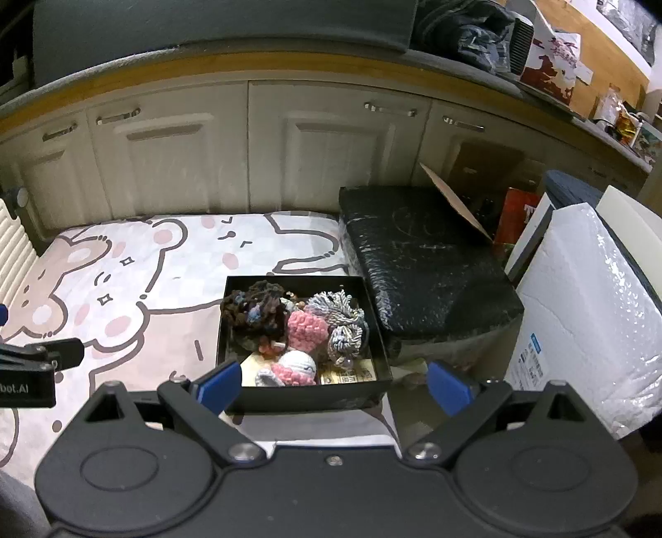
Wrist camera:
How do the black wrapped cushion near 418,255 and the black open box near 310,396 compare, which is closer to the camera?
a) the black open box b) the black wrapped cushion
a) the black open box
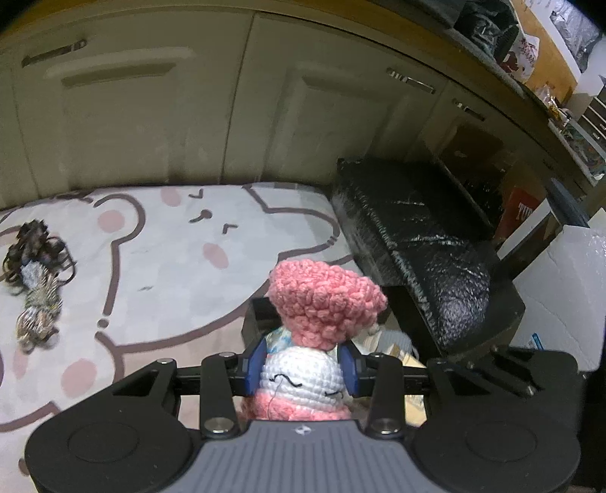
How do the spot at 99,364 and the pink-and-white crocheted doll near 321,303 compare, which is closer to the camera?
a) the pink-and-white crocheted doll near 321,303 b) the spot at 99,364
a) the pink-and-white crocheted doll near 321,303
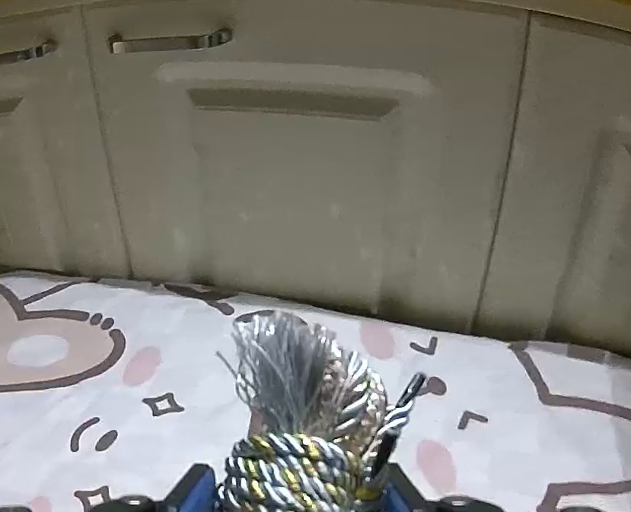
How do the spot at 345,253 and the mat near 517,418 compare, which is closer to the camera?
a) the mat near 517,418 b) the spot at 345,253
a) the mat near 517,418
